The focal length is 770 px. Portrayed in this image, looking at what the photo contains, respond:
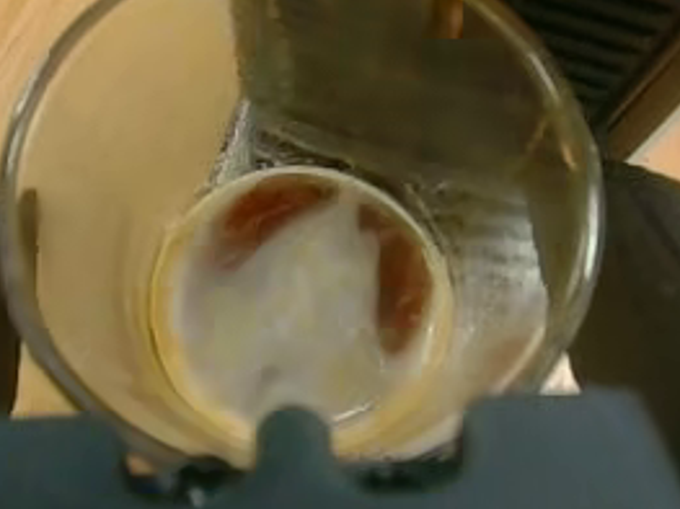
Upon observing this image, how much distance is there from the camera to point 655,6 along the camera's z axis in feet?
0.376

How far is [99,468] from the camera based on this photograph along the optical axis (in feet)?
0.174

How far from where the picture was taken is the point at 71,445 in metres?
0.055

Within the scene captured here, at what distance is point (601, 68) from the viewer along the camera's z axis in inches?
5.21
